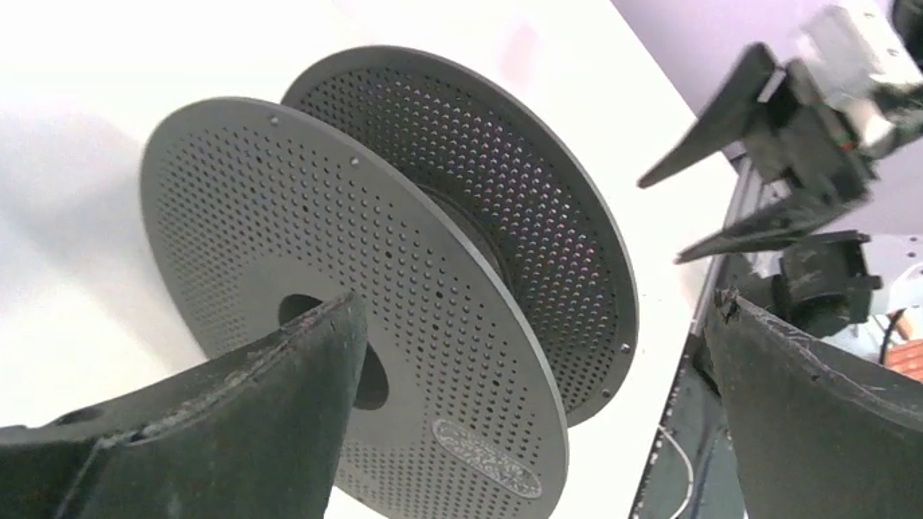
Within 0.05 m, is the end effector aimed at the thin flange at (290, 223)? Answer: no
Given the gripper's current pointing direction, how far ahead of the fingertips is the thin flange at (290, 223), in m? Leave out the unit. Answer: 0.040
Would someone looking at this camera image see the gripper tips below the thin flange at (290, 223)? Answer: yes
